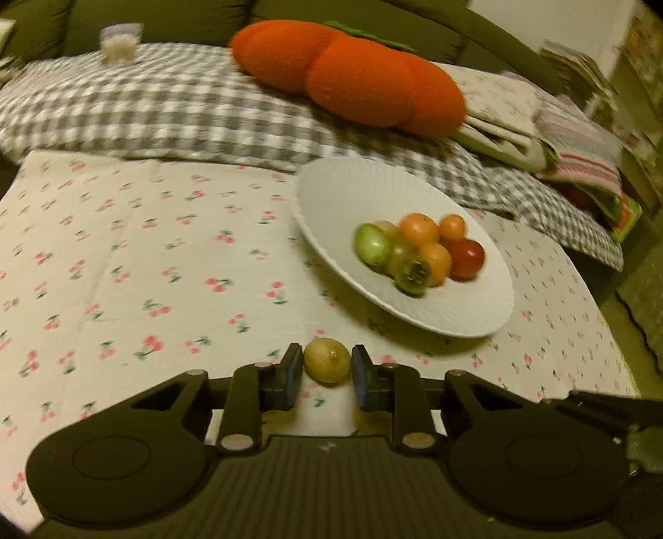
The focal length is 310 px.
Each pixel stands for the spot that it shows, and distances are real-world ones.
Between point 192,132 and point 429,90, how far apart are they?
274mm

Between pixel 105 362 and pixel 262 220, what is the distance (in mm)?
162

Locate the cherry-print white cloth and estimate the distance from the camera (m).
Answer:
(124, 257), 0.187 m

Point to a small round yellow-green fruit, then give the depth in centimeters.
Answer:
(327, 362), 15.5 centimeters

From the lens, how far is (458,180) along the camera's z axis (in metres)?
0.376

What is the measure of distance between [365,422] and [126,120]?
13.77 inches

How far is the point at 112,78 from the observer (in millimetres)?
252

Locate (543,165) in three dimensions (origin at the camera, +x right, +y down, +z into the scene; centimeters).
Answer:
(45.4, -23.6, 49.9)

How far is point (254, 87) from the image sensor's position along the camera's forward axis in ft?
1.036

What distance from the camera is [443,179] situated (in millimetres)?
364

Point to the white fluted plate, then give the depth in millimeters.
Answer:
[332,199], 251 millimeters

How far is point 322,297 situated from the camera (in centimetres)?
21.2

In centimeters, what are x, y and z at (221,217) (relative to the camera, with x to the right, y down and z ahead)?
(-8.7, -5.1, 24.2)

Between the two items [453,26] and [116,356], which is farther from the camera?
[453,26]

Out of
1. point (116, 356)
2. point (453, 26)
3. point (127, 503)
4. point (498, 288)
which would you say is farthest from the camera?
point (453, 26)

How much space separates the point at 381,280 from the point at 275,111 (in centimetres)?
22.3

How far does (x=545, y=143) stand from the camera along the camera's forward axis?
0.476 metres

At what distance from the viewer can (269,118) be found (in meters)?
0.297

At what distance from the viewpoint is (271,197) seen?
27.3cm

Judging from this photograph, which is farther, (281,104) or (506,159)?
(506,159)
